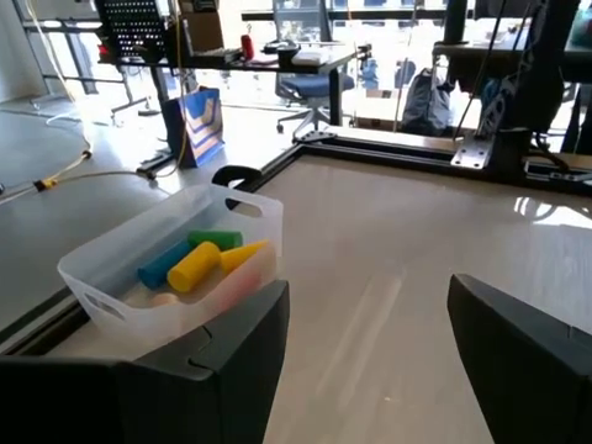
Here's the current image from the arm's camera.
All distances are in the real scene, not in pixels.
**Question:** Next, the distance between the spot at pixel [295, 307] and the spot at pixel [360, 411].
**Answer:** 0.132 metres

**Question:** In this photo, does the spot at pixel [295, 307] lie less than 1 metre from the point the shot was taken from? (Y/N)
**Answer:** Y

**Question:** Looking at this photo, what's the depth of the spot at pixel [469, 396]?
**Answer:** 0.314 metres

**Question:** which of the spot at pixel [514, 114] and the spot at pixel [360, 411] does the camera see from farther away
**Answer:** The spot at pixel [514, 114]

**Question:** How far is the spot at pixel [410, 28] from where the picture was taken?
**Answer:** 3.064 metres

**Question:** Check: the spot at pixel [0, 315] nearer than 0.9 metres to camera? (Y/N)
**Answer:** N

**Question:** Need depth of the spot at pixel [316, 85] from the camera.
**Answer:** 2.963 metres

